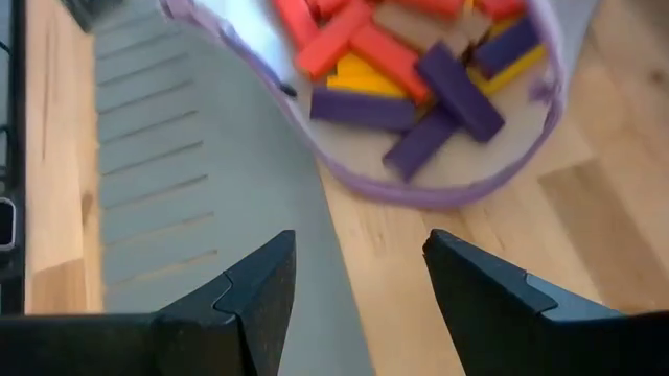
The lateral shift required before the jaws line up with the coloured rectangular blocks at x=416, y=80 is 0.047m to the right.
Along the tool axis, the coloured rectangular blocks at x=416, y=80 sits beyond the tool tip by 0.159m.
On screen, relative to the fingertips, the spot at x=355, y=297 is lower.
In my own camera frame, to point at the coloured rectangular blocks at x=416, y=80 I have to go up.
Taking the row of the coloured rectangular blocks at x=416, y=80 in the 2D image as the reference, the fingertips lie below it.
